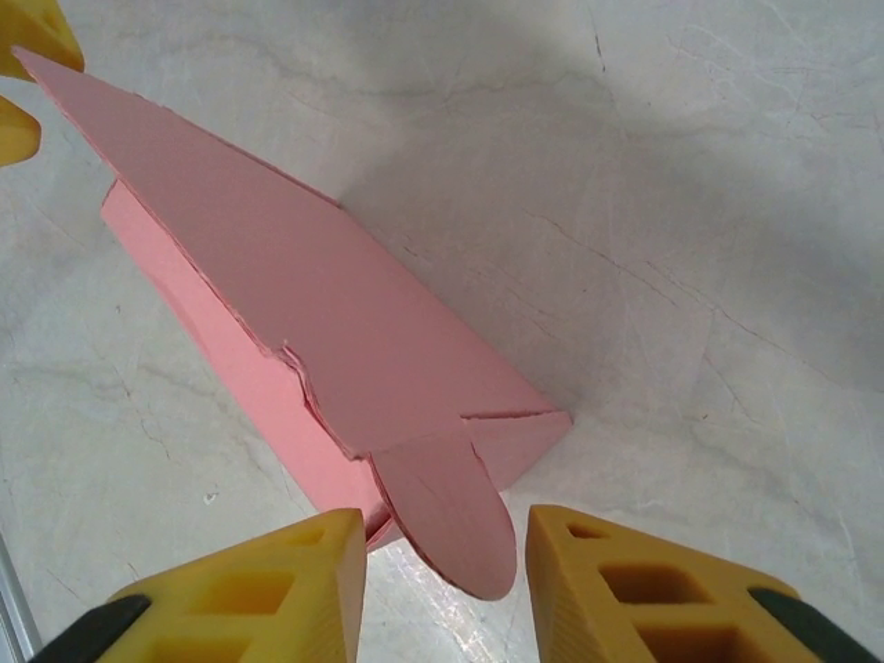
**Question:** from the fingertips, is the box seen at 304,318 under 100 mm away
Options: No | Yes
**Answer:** Yes

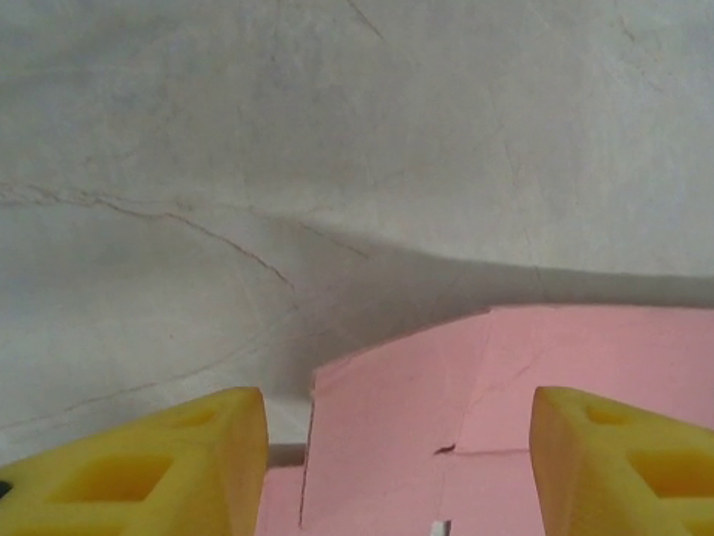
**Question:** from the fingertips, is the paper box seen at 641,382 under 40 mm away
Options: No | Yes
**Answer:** No

